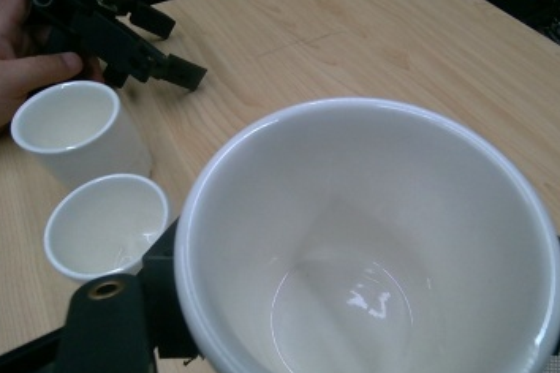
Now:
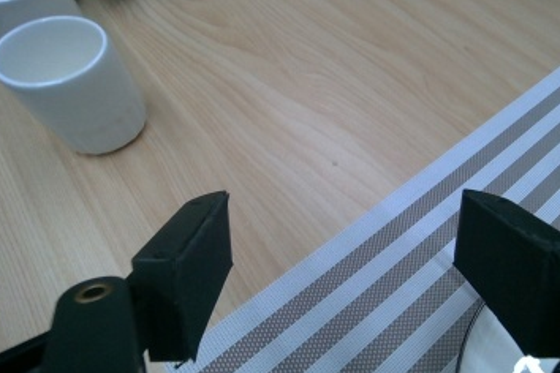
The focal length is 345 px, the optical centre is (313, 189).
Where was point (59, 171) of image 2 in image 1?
hidden
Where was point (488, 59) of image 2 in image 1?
out of view
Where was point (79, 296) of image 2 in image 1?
on the gripper
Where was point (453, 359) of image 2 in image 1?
out of view
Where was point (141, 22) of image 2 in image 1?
[196, 132]
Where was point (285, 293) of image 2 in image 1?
out of view
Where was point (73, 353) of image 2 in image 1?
on the gripper
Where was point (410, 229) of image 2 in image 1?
out of view
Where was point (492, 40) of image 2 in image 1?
out of view
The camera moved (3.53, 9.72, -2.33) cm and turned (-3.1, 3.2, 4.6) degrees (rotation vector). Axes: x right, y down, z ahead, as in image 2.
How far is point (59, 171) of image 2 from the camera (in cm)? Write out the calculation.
In image 1: hidden, so can't triangulate
Estimated depth: about 23.4 cm
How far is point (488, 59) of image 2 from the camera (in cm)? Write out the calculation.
In image 1: out of view, so can't triangulate
Estimated depth: about 31.0 cm
